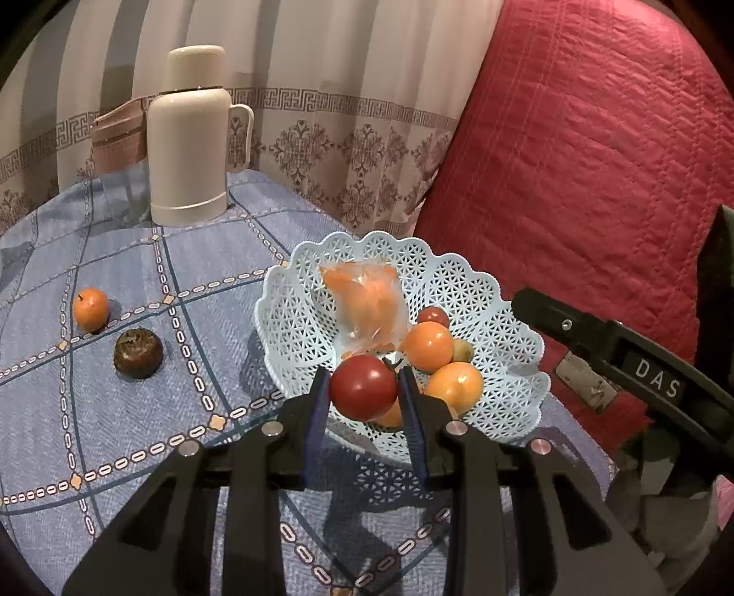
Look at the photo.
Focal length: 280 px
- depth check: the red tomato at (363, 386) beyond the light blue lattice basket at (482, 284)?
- no
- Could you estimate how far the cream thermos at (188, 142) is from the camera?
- Around 254 mm.
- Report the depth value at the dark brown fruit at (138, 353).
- 151 mm from the camera.
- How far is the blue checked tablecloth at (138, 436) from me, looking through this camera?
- That's 125 mm.
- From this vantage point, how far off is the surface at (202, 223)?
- Roughly 321 mm.
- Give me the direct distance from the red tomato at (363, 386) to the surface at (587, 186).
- Roughly 951 mm in a straight line.
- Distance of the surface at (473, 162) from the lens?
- 891 mm or so.
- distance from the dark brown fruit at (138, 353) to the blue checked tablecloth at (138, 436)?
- 59 mm
